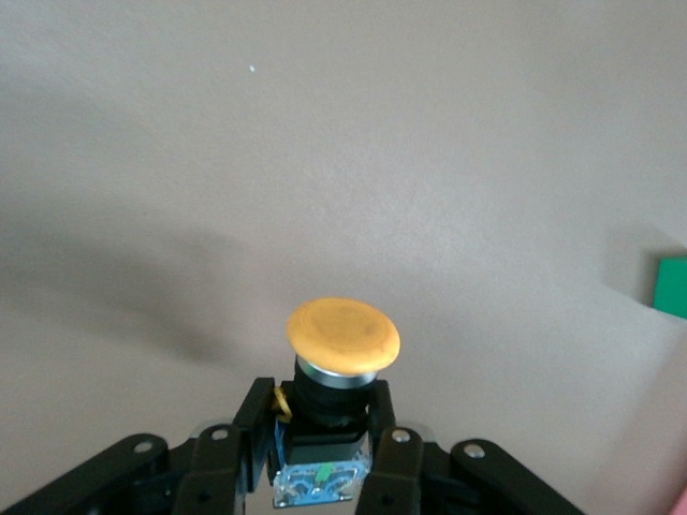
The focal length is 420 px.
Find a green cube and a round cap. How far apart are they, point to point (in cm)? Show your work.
Green cube: pixel (671, 281), depth ≈ 36.9 cm
Round cap: pixel (345, 337), depth ≈ 13.5 cm
Offset across the image ≈ 29.2 cm
Depth offset = 36.9 - 13.5 = 23.4 cm
Total distance = √(offset across the image² + depth offset²) = √(29.2² + 23.4²) = 37.4 cm
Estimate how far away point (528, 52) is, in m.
0.292
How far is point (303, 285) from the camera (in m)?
0.282
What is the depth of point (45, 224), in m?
0.230
